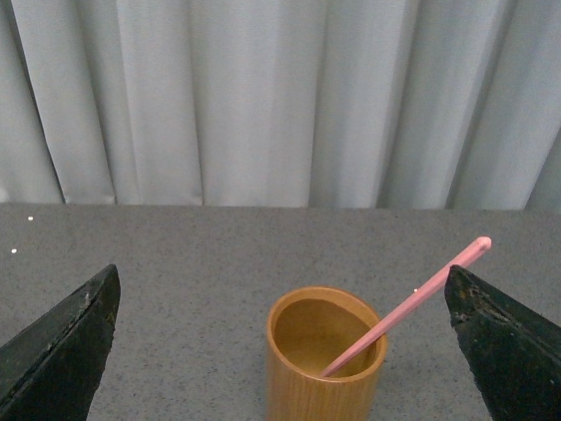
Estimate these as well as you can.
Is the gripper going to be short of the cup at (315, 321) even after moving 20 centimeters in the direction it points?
No
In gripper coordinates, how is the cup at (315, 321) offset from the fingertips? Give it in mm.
Right: 51 millimeters, then down: 185 millimeters, then forward: 147 millimeters
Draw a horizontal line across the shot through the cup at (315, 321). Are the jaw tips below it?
No
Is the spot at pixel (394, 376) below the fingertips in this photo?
Yes
